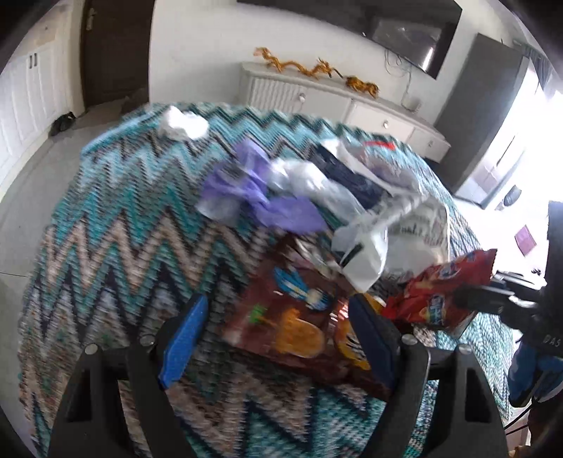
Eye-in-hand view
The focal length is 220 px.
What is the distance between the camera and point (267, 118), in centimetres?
The camera is 29.8 cm from point (267, 118).
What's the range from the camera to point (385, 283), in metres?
Depth: 0.162 m.
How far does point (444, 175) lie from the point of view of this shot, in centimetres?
I'd say 153.4 cm.
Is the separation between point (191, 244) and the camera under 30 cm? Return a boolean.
true
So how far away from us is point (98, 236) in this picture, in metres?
Close to 0.126 m.
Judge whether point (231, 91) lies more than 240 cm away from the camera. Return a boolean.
false
